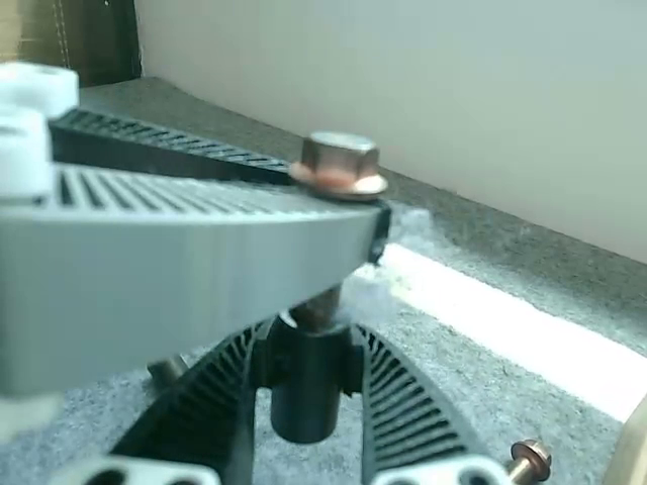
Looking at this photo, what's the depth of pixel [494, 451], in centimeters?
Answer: Approx. 24.0 centimeters.
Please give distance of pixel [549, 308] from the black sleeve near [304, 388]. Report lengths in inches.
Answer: Approx. 11.4 inches.
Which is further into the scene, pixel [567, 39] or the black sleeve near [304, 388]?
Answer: Pixel [567, 39].
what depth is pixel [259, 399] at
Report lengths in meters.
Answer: Approx. 0.251 meters.
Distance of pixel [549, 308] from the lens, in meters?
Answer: Approx. 0.345 meters.
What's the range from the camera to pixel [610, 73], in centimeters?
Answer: Approx. 37.4 centimeters.
